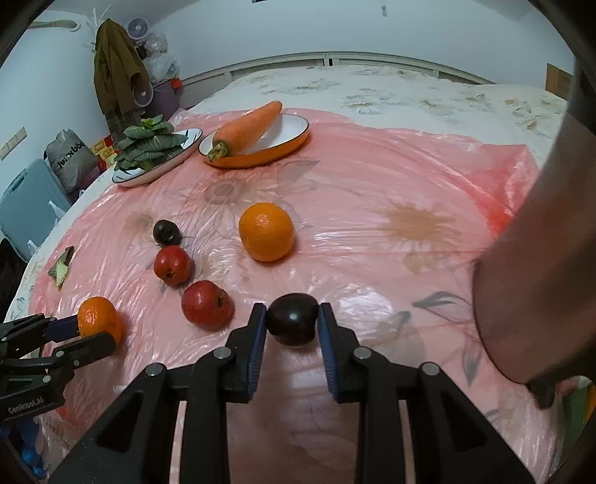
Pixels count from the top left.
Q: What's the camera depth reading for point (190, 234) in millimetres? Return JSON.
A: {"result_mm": 203}
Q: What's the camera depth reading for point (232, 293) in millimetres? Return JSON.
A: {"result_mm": 159}
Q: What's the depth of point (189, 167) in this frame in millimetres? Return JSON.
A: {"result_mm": 293}
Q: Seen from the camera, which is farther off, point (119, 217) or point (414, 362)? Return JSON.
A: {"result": "point (119, 217)"}
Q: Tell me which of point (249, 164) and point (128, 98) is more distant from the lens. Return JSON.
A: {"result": "point (128, 98)"}
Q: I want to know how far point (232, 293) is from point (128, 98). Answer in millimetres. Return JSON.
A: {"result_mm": 1756}
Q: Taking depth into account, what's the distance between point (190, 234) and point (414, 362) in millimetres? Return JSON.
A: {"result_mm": 208}
